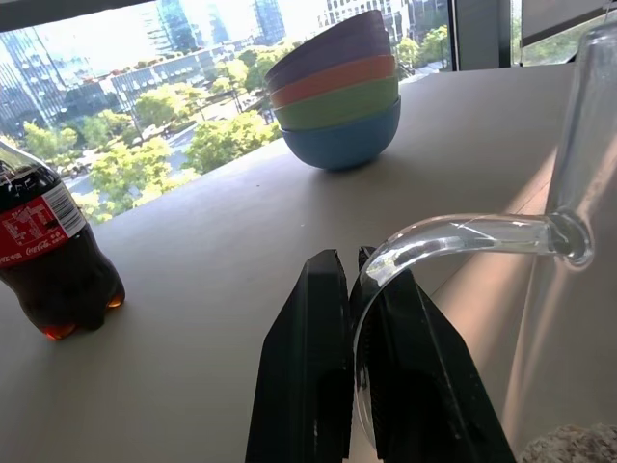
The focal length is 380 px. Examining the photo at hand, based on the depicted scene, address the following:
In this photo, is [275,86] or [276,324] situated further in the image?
[275,86]

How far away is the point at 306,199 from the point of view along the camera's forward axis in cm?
35.1

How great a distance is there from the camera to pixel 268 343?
2.70 inches

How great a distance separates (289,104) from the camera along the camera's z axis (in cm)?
34.9

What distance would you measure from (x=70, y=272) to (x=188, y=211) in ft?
0.599

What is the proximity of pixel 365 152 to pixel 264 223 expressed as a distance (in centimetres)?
12.2

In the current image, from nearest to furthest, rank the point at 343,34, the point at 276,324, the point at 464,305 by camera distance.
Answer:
the point at 276,324
the point at 464,305
the point at 343,34

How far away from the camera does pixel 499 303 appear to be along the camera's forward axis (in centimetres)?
17.5

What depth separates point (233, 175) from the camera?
0.481 meters

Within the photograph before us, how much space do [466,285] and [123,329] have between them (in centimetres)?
21.2

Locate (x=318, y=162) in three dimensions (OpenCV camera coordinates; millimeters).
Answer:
(9, -69, 377)

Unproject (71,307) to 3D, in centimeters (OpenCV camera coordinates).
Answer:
(-15.5, 5.0, 24.3)

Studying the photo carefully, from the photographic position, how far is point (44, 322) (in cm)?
24.3

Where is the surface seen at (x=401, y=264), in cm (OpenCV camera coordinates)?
(1.9, 0.7, 7.7)

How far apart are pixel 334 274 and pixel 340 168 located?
0.316 metres

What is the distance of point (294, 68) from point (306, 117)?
43 mm

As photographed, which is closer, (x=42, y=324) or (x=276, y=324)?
(x=276, y=324)

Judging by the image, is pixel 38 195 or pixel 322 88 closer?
pixel 38 195

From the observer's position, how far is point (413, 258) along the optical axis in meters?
0.079

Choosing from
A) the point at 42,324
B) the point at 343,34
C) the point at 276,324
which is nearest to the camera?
the point at 276,324

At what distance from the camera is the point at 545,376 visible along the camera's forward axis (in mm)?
132

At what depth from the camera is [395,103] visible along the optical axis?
36.0 cm

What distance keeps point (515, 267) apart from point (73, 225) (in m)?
0.257
